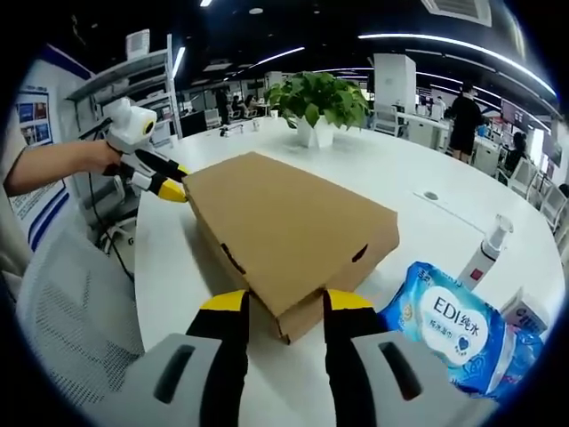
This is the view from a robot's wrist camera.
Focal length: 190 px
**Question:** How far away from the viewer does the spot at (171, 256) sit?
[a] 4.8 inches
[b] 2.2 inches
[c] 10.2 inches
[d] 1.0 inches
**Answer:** c

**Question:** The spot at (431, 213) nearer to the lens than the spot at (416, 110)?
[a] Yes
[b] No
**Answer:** a

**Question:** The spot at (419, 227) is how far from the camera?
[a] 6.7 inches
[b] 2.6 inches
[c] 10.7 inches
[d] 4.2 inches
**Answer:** c

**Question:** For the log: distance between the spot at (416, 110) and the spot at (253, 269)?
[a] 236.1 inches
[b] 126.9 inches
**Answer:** a

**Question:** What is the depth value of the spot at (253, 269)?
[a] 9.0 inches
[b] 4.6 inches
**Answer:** b

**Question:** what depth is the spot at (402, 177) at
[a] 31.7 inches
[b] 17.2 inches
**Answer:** b

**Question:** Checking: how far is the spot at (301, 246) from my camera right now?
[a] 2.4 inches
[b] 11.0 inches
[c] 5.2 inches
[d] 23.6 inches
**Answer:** c

